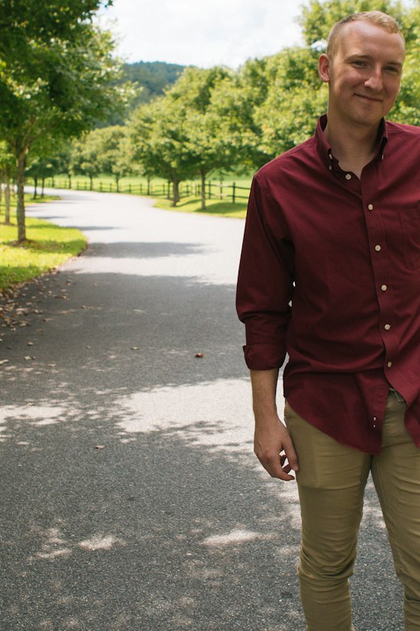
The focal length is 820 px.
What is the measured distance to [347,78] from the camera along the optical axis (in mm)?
2368

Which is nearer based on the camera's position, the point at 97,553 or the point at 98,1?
the point at 97,553

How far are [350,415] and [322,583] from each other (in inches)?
23.9

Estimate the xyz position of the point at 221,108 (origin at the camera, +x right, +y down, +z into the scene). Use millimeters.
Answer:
(642, -11599, 45623)

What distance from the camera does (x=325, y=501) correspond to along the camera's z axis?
99.8 inches

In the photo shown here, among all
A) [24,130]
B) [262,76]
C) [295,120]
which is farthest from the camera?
[262,76]

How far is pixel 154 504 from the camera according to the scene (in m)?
4.74

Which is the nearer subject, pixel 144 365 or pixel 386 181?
pixel 386 181

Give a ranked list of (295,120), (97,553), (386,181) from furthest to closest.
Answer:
(295,120)
(97,553)
(386,181)

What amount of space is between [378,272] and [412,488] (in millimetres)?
643

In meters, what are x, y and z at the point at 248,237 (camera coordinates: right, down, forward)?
(0.12, -0.24, 2.53)

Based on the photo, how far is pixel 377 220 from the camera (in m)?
2.37

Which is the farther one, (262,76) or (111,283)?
(262,76)

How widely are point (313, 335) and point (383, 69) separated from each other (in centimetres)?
80

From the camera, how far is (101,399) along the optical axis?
7.11m

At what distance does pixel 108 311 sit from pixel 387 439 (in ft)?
31.7

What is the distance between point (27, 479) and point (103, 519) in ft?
2.77

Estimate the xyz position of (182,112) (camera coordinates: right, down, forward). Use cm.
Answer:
(-174, -1290, 5169)

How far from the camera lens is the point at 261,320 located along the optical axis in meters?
2.53

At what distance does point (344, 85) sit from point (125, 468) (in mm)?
3570

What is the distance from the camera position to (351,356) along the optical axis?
2.43 m

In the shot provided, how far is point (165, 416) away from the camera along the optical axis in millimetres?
6633

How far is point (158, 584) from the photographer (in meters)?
3.77
